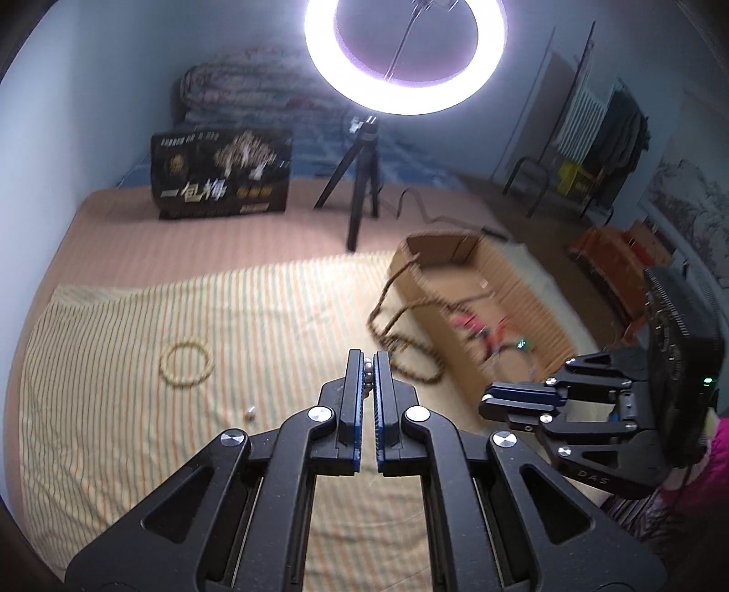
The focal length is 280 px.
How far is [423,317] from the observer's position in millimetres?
337

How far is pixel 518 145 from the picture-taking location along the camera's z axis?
72.02 inches

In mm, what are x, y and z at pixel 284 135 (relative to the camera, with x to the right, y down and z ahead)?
(-125, -233, 375)

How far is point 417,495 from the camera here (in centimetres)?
20.4

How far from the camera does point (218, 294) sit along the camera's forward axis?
0.307 m

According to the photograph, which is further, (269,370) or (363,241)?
(363,241)

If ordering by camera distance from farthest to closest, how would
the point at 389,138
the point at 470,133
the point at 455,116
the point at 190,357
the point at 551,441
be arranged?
the point at 470,133, the point at 455,116, the point at 389,138, the point at 190,357, the point at 551,441

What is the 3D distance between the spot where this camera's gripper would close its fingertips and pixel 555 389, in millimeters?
135

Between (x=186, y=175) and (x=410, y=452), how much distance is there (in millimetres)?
458

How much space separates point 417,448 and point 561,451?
0.361 ft

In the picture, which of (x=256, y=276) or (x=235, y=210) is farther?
(x=235, y=210)

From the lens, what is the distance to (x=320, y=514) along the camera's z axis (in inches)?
7.00

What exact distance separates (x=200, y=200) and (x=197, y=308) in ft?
0.659

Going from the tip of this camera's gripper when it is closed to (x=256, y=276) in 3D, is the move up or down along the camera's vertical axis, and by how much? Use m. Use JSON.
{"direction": "up", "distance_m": 0.049}

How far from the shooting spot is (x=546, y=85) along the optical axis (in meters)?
1.422

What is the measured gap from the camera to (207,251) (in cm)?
35.5

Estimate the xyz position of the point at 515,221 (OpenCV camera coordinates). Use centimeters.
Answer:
(95.5, -42.0, 157.1)

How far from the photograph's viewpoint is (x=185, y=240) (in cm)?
35.8

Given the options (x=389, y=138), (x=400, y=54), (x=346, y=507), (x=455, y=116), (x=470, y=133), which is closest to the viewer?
(x=346, y=507)

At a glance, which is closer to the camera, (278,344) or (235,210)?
(278,344)

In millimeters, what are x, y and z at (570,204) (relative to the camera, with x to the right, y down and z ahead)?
(2168, -878, 2305)

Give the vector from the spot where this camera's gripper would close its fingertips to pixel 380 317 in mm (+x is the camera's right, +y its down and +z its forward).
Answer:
(19, 2, 215)

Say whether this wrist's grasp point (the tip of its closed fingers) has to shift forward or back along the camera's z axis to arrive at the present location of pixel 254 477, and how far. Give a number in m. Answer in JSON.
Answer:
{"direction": "back", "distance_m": 0.068}

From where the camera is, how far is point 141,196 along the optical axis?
0.395 meters

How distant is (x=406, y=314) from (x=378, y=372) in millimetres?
257

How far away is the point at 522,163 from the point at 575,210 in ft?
4.099

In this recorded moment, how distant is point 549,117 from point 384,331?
2481mm
